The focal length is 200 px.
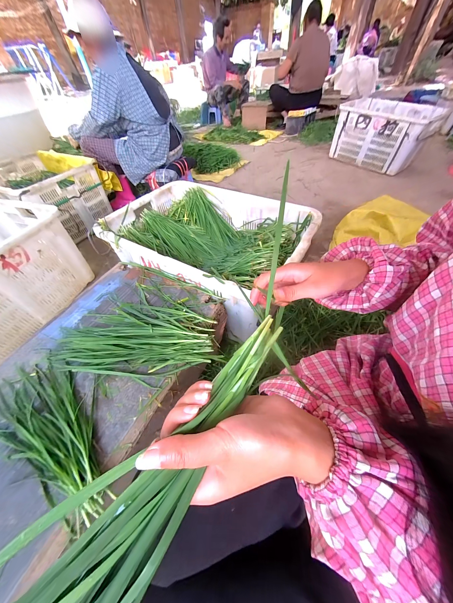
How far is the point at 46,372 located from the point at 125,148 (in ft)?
4.498

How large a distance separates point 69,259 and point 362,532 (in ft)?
3.914

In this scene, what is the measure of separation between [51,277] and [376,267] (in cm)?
114.4

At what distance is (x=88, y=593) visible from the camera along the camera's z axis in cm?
10.0

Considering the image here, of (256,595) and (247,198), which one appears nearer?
(256,595)

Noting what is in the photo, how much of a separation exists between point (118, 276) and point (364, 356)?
2.221ft

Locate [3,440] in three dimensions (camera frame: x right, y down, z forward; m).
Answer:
(-0.421, 0.264, 0.386)

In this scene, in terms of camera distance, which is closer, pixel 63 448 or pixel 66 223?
pixel 63 448

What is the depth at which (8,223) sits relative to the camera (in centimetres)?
97.8

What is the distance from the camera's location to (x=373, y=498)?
128mm

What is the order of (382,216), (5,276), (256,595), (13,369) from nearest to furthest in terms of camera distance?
(256,595) < (13,369) < (5,276) < (382,216)

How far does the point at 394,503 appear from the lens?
0.404 feet

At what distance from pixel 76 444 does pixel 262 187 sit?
1.901 meters

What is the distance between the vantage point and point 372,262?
0.804 ft

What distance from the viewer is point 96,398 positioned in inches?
16.18

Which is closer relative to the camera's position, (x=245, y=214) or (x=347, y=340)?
(x=347, y=340)

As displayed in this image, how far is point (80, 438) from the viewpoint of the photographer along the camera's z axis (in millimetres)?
370

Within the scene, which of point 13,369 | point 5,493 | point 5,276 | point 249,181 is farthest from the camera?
point 249,181

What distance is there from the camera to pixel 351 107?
1606 millimetres

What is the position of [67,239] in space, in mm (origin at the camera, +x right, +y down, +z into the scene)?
(-706, -273, 904)

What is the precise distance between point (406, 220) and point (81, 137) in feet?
6.007

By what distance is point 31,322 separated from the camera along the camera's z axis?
2.780 ft

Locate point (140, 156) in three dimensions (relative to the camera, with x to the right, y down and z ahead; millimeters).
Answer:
(-543, -914, 1286)
